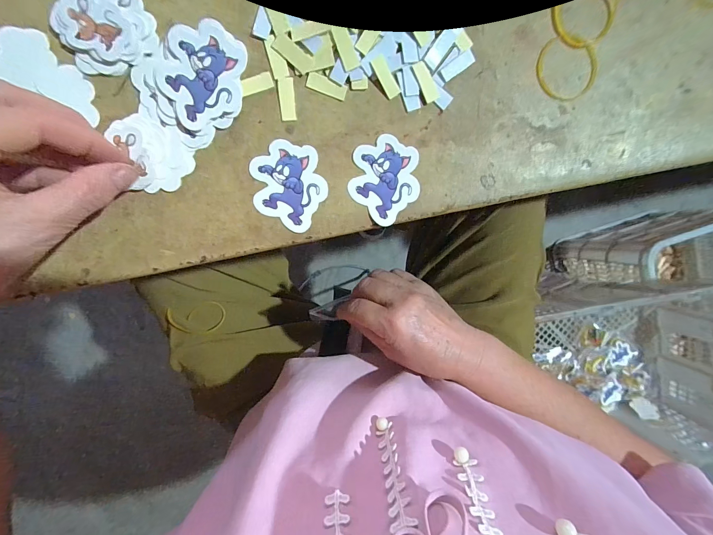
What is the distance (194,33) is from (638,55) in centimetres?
32.3

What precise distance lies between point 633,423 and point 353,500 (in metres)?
0.78

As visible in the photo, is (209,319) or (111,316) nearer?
(209,319)

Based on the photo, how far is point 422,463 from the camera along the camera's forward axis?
215mm

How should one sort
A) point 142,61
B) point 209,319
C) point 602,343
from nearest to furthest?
point 142,61, point 209,319, point 602,343

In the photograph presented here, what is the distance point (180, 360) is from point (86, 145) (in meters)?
0.27

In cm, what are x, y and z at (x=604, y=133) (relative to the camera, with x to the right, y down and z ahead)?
(19.4, -10.5, 24.7)

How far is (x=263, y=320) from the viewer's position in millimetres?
404

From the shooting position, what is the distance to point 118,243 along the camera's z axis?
0.22 m

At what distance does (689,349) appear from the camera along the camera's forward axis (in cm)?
69.2

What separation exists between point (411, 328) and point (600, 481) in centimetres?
15.3

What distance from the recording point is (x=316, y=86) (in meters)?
0.22

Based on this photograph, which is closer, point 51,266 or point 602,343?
point 51,266

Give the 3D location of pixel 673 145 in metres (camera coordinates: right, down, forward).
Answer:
(0.251, -0.097, 0.250)

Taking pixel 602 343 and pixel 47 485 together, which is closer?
pixel 602 343

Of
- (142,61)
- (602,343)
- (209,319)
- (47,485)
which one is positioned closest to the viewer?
(142,61)

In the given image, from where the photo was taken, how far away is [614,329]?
2.286 feet

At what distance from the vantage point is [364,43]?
217 mm

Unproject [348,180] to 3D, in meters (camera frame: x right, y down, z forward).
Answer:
(-0.006, -0.065, 0.235)

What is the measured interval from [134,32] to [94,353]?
1.02 metres

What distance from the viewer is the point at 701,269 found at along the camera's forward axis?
817 millimetres

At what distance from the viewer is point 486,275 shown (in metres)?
0.39

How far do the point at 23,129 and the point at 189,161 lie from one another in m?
0.08
